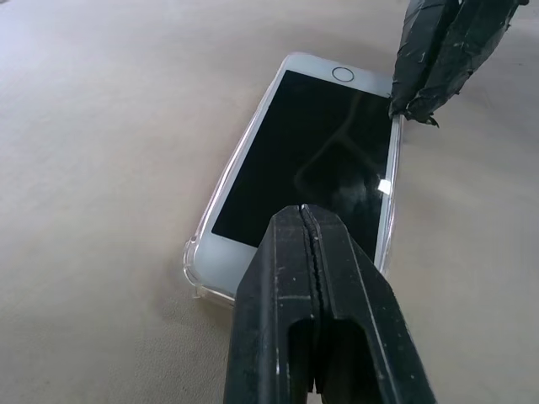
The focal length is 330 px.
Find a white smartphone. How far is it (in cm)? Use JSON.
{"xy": [318, 143], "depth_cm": 13.0}
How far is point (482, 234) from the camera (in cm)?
11.4
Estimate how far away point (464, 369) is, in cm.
8.7
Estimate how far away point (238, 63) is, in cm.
15.8
